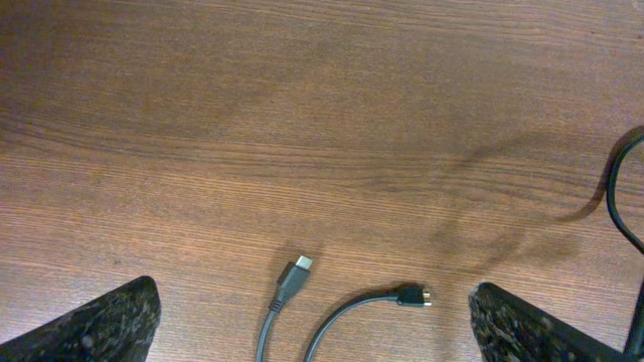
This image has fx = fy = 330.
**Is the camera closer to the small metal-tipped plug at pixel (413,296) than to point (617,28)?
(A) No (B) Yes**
(B) Yes

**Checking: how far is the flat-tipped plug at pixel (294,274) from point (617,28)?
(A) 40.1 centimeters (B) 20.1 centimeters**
(A) 40.1 centimeters

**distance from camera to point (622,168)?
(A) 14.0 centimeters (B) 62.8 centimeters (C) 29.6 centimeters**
(C) 29.6 centimeters

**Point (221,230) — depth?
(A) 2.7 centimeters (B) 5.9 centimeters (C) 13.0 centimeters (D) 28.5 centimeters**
(D) 28.5 centimeters

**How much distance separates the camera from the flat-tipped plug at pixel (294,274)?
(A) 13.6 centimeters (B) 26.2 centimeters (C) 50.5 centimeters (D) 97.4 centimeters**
(B) 26.2 centimeters

